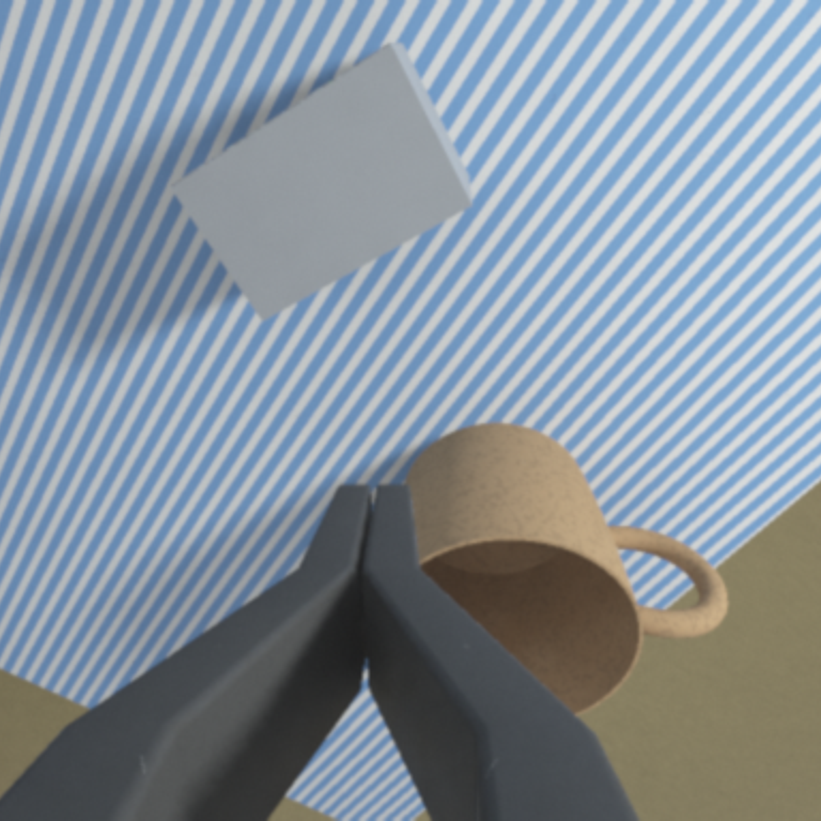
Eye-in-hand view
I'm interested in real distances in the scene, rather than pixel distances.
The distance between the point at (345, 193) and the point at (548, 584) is 19.9 centimeters.
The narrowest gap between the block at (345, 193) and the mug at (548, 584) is 8.7 centimeters.
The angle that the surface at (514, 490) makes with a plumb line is 2°.
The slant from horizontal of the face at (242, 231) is 0°.
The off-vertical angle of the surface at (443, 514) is 2°.
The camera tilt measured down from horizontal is 62°.
